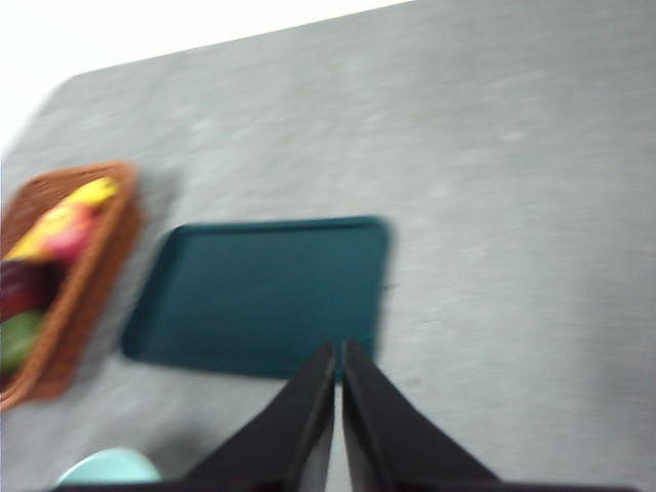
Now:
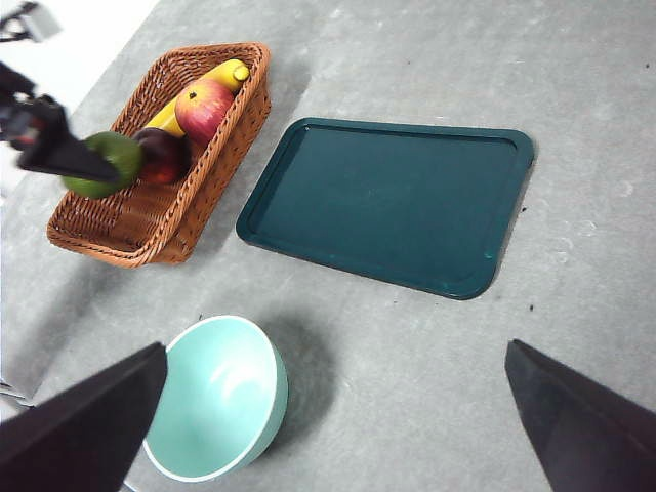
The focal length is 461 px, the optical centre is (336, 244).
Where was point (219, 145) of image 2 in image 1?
[86, 268]
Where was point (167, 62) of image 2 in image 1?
[26, 190]
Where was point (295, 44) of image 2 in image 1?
[165, 157]
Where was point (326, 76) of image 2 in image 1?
[197, 184]
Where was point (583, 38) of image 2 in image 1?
[416, 130]
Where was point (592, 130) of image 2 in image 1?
[435, 208]
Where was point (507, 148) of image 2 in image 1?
[368, 232]
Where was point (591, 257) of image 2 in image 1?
[453, 323]
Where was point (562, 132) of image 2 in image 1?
[411, 213]
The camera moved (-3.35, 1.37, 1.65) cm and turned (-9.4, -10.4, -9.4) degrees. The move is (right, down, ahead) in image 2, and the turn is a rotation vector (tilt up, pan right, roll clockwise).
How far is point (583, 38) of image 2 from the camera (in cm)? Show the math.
In image 1: (416, 130)
Lens distortion: small
Corrected for the turn = (416, 130) rotated by (9.4, 10.4, 9.4) degrees = (540, 61)
Disparity in x = 540 - 583 = -43 px
Pixels from centre = 540 - 336 = 204 px
Depth = (focal length * move right - pixels from centre * move ahead) / disparity = (461 * (-3.35) - 204 * 1.65) / (-43) = (-1544.35 - 336.6) / (-43) = -1880.95 / (-43) = 43.7 cm
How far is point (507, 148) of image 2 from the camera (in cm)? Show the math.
In image 1: (368, 232)
Lens distortion: small
Corrected for the turn = (368, 232) rotated by (9.4, 10.4, 9.4) degrees = (463, 167)
Disparity in x = 463 - 507 = -44 px
Pixels from centre = 463 - 336 = 127 px
Depth = (focal length * move right - pixels from centre * move ahead) / disparity = (461 * (-3.35) - 127 * 1.65) / (-44) = (-1544.35 - 209.55) / (-44) = -1753.9 / (-44) = 39.9 cm
